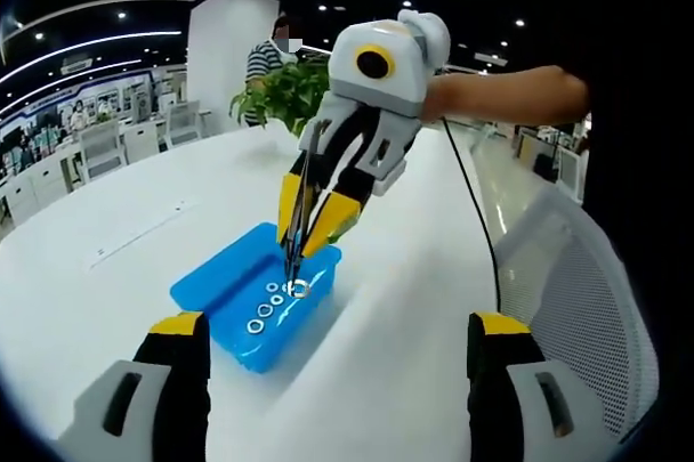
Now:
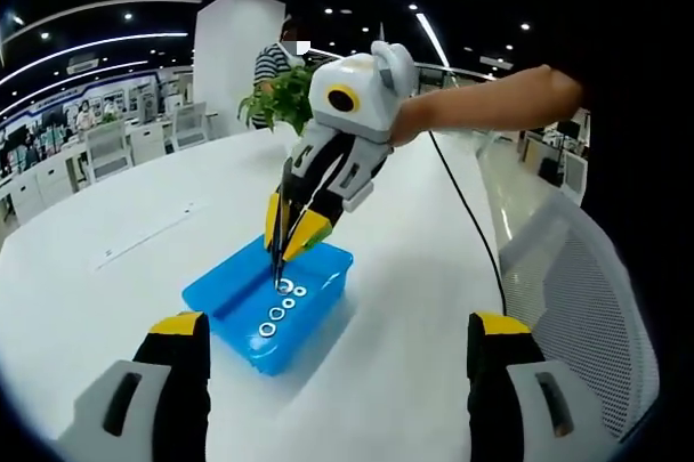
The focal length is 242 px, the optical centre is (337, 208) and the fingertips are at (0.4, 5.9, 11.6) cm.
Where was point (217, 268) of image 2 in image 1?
[205, 265]
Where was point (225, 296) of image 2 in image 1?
[213, 293]
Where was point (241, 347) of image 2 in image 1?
[229, 344]
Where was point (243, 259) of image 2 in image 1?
[232, 255]
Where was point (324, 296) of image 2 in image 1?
[313, 292]
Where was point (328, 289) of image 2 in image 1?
[316, 285]
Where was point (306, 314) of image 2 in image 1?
[294, 311]
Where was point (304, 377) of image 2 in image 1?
[292, 373]
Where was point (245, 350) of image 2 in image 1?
[233, 348]
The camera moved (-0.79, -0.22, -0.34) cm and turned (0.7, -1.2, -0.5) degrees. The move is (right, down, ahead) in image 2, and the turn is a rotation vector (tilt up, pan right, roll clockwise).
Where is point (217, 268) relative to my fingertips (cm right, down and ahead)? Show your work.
In image 1: (205, 265)
Lens distortion: too large to triangulate
Depth ~ 24.1 cm
Right of the camera ~ -13.5 cm
Down from the camera ~ 6.7 cm
From the fingertips = (right, down, depth) - fingertips = (-13.5, 6.7, 24.1) - (0.4, 5.9, 11.6) = (-13.9, 0.8, 12.5) cm
Between the fingers? no
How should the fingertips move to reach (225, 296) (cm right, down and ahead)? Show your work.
In image 1: (213, 293)
Lens distortion: too large to triangulate
Depth ~ 25.4 cm
Right of the camera ~ -13.5 cm
Down from the camera ~ 10.5 cm
From the fingertips = (right, down, depth) - fingertips = (-13.5, 10.5, 25.4) - (0.4, 5.9, 11.6) = (-13.9, 4.6, 13.8) cm
Between the fingers? no
